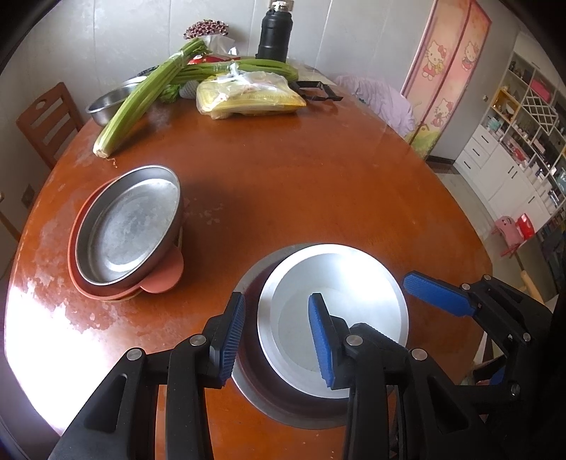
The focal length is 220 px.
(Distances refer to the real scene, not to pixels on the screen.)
1. How far does point (388,302) sit from point (453,145)?
2974 mm.
2. From point (189,231), how far is point (305,395)?
192 mm.
3. Say the depth of point (359,176).
319 mm.
4. From this vantage point, how far off is point (388,302)?
146 mm.
5. Which would the camera see as farther away: point (189,231) or point (286,91)?
Point (286,91).
6. Depth to point (304,220), please.
252 mm.
7. how far away is point (305,395) from the camera in this shot
116 mm.
